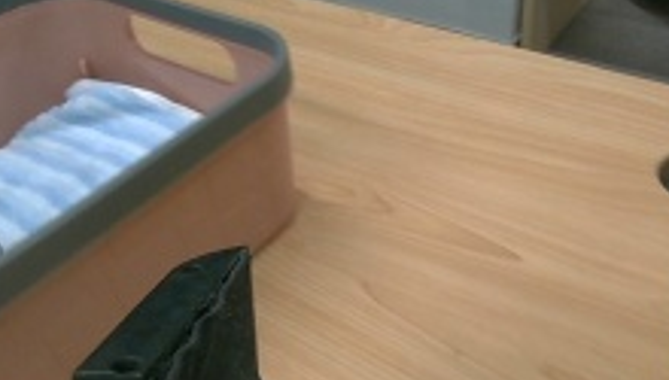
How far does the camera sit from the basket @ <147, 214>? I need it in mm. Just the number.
254
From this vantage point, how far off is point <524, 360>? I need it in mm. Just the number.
261
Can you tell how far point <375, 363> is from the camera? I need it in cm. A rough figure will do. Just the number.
27
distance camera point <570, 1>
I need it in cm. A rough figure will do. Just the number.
164
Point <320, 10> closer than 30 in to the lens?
yes
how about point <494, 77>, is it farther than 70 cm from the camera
no
